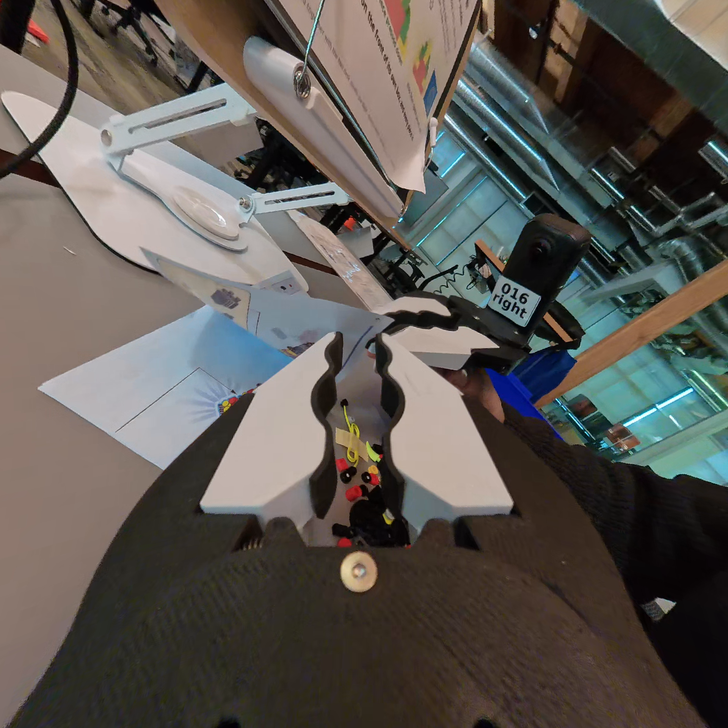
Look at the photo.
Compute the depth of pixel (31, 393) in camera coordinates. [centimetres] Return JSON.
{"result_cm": 11.2}
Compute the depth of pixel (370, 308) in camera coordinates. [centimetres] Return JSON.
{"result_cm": 55.1}
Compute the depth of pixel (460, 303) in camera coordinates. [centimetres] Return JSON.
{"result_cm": 25.0}
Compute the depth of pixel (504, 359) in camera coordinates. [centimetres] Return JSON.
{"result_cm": 19.7}
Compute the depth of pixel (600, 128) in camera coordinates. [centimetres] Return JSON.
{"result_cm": 381.1}
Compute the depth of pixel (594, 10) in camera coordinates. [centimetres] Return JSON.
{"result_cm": 202.0}
